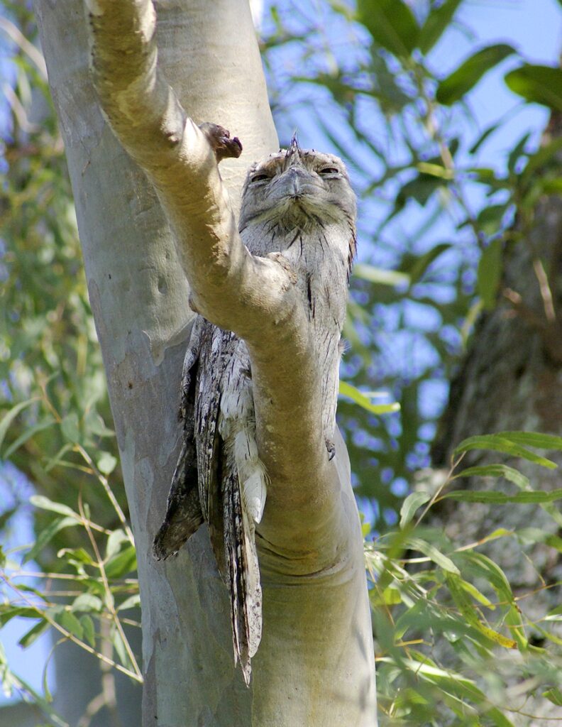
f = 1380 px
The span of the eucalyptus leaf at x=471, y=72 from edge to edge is 0.02 meters.
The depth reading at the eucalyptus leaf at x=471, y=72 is 1.32 meters.
